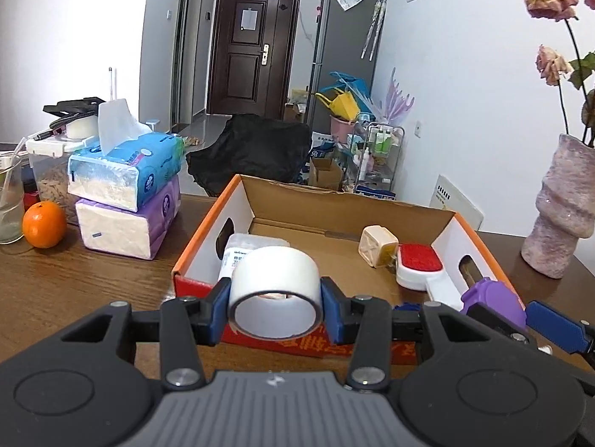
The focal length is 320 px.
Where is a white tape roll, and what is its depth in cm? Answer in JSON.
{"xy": [291, 315], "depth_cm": 14.2}
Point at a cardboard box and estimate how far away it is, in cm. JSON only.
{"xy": [321, 223], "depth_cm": 44.2}
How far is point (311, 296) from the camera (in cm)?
12.3
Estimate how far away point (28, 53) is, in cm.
205.8
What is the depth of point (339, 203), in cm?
42.7
